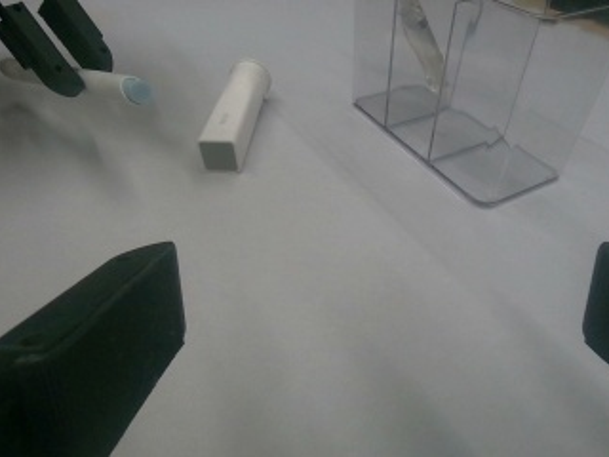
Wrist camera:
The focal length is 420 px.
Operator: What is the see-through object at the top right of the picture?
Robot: A clear plastic holder
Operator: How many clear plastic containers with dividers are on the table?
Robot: There is one clear plastic container with dividers.
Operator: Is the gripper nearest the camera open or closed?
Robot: It is open
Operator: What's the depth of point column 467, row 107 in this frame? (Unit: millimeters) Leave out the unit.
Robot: 177
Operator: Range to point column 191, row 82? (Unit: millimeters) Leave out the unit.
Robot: 301
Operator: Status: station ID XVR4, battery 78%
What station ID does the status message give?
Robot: The station ID is XVR4.
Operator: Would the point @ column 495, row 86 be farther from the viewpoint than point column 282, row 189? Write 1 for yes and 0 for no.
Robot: 0
